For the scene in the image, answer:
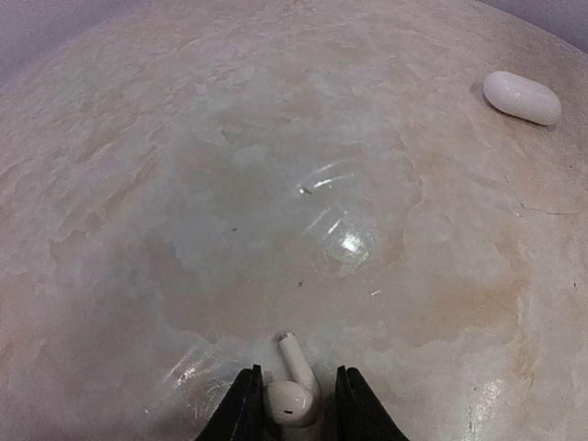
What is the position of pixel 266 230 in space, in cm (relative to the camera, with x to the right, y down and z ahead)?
(-1.2, 0.4, 13.5)

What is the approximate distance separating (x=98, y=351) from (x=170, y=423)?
40mm

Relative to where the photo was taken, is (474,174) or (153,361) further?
(474,174)

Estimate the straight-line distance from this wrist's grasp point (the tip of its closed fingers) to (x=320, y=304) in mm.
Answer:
30

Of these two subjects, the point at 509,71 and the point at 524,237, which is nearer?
the point at 524,237

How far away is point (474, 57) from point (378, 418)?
308 millimetres

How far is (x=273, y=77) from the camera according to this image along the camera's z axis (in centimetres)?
20.8

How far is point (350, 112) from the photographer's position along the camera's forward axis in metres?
0.183

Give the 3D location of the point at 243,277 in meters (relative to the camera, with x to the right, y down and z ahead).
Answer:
(-0.019, 0.022, 0.122)

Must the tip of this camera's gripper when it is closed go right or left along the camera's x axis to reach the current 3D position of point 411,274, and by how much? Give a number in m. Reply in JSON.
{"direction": "right", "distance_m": 0.045}

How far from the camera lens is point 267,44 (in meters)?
0.243

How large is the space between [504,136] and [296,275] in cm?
16.4

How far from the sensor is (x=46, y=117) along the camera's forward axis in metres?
0.199

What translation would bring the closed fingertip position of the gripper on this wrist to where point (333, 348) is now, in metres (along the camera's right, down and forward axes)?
(0.012, -0.007, 0.011)

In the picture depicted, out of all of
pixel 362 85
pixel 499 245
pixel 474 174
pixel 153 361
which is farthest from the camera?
pixel 362 85

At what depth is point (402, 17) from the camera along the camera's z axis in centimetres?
29.8

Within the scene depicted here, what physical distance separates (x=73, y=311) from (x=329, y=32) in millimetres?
285

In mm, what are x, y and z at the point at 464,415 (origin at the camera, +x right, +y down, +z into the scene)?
(59, 68, 88)

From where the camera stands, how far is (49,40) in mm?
310

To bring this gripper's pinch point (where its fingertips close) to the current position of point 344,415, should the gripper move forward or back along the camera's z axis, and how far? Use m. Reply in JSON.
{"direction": "back", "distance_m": 0.020}

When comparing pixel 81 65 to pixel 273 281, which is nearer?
pixel 273 281

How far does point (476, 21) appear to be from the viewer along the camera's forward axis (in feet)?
1.061

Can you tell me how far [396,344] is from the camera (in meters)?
0.106

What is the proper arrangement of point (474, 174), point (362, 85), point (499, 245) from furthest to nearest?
point (362, 85) > point (474, 174) > point (499, 245)

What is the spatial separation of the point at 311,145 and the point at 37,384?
172 mm

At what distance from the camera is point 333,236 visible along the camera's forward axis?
132 mm

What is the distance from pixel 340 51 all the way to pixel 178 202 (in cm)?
17.9
